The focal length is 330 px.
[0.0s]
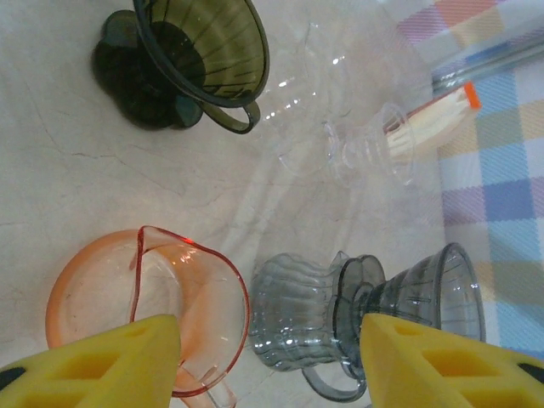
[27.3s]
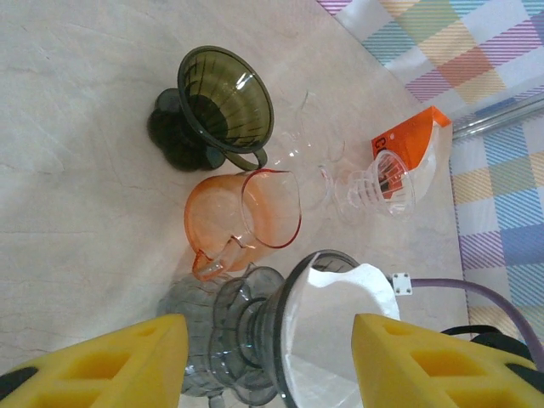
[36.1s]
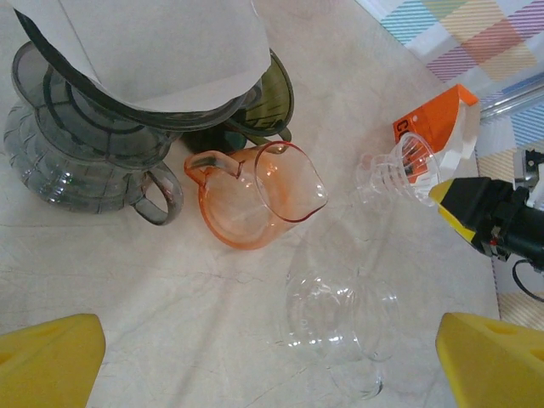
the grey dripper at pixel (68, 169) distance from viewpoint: 22 centimetres
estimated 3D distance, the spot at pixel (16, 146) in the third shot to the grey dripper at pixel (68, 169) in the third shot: 4 centimetres
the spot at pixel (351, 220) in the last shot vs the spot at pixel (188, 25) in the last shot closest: the spot at pixel (188, 25) in the last shot
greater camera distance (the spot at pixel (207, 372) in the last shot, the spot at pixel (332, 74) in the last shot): the spot at pixel (332, 74) in the last shot
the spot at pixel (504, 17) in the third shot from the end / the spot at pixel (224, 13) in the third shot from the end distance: 73 centimetres
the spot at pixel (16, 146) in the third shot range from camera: 22 centimetres
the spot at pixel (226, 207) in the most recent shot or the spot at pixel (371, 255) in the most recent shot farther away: the spot at pixel (371, 255) in the most recent shot
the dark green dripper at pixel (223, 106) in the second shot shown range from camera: 36 centimetres
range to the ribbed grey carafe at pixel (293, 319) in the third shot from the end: 27 centimetres
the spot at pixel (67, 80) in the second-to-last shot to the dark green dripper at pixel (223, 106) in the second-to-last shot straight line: 15 centimetres
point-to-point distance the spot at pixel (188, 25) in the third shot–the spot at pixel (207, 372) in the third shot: 27 centimetres
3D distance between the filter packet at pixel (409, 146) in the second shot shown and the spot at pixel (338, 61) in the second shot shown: 21 centimetres
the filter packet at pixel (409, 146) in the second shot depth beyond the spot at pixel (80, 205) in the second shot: 28 centimetres
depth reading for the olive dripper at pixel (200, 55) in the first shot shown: 26 centimetres
